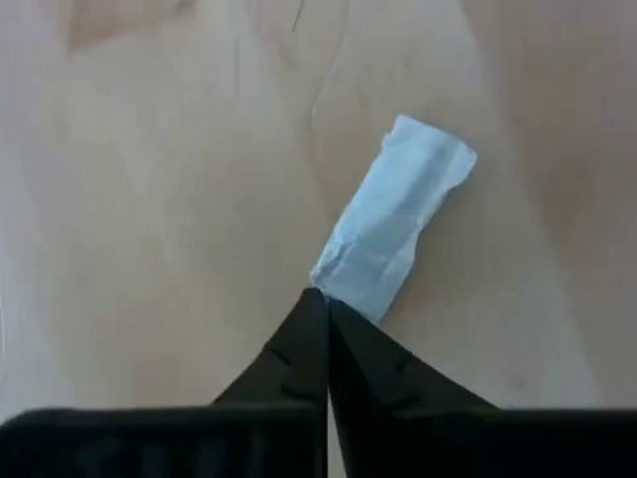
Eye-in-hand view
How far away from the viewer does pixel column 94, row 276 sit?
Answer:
about 0.096 metres
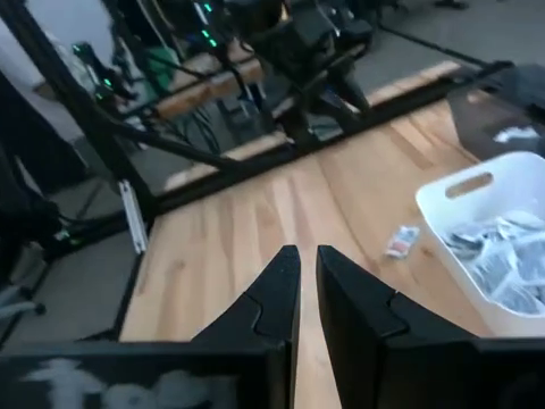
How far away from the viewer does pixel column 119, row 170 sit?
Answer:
about 0.754 metres
